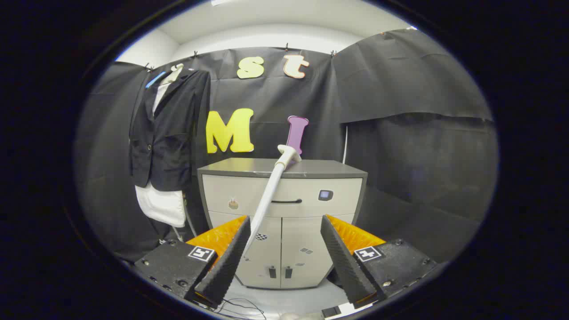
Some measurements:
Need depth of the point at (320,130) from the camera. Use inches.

Approximately 35.5 inches

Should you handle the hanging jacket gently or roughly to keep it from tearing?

Gently

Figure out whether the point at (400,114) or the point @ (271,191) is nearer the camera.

The point @ (271,191)

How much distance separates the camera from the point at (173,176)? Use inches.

Approximately 14.9 inches

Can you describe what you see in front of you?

I see a light-coloured cabinet with dark handles, a long white object leaning against it, colourful letters on a black backdrop and a dark jacket hanging to the left.

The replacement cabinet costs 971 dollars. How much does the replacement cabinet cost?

971 dollars

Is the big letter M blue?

No, it's yellow.

